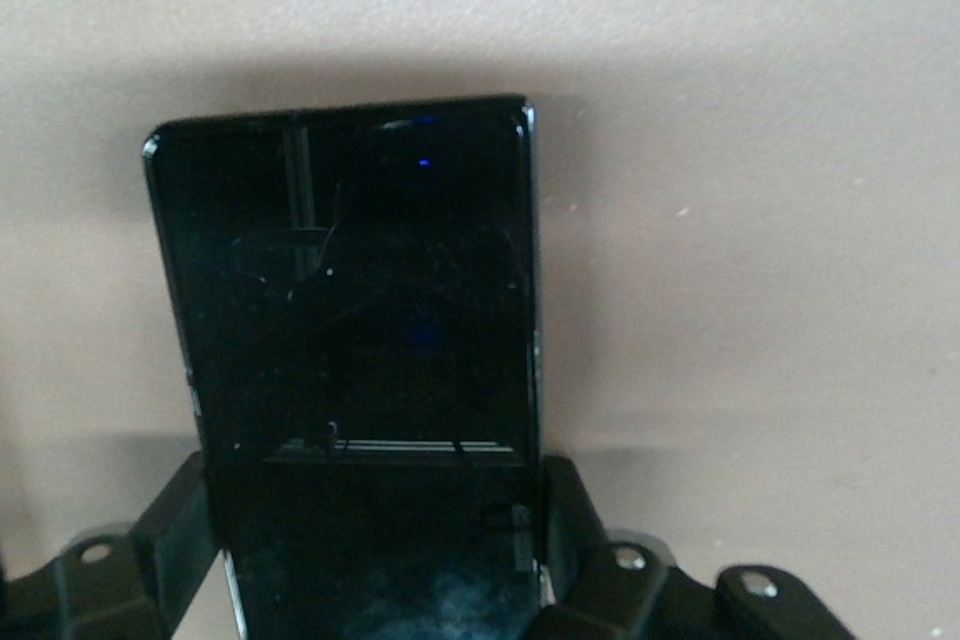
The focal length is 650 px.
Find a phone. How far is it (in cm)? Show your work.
Location: (350, 247)
Opposite edges: (189, 379), (537, 368)
Size in the image = √((537 − 189)² + (379 − 368)²) = 348 px
Actual size ≈ 7.0 cm
Depth = focal length × actual size / size in the image = 650 × 7.0 / 348 = 13.1 cm
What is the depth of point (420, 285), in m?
0.122
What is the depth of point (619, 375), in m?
0.136
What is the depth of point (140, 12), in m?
0.117
